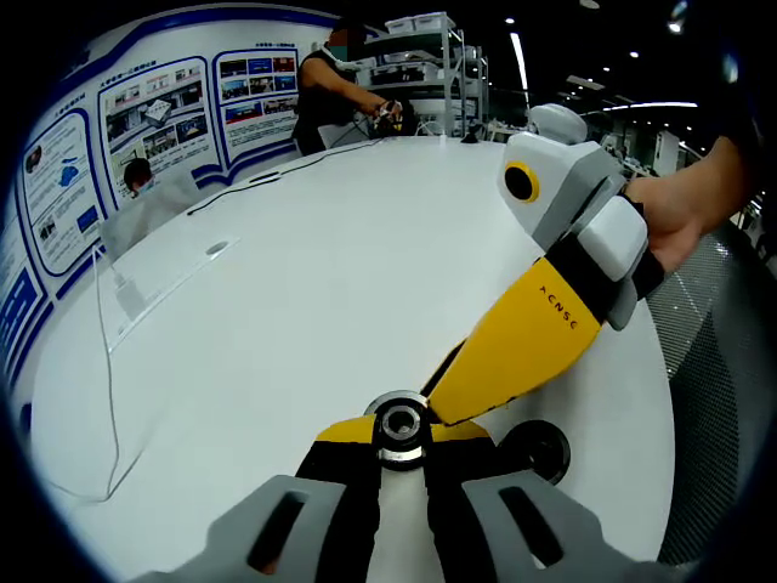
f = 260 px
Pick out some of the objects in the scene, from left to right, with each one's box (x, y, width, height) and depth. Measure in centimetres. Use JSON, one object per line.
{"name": "white storage bin", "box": [409, 98, 67, 20], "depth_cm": 286.3}
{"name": "white storage bin", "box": [465, 79, 16, 18], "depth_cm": 235.0}
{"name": "black round ring", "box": [498, 419, 73, 66], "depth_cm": 10.0}

